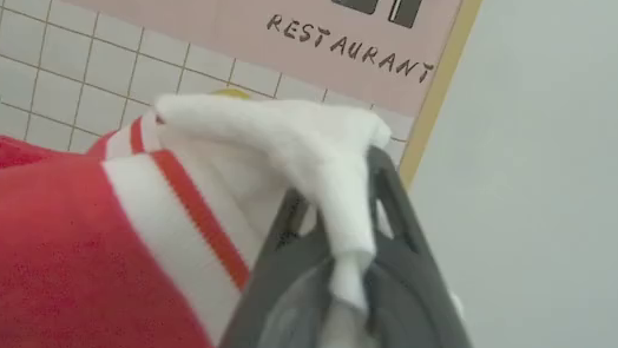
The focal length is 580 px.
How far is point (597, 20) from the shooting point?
71.2cm

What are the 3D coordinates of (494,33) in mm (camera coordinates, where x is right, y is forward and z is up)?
(239, 726, 180)

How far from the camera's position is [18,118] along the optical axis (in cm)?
63.2

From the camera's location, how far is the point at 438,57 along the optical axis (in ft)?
1.89

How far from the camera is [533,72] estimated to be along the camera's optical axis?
0.74m

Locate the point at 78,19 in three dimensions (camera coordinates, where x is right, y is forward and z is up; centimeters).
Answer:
(-23.7, 59.0, 15.9)

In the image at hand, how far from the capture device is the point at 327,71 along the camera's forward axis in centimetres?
58.9

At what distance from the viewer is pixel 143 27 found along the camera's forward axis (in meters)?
0.59

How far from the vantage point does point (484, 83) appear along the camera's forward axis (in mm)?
749

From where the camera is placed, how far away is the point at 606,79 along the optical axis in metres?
0.74

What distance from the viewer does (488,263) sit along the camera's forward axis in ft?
2.74

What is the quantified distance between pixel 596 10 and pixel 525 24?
0.09m

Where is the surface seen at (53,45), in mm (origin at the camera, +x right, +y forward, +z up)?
(-266, 602, 134)
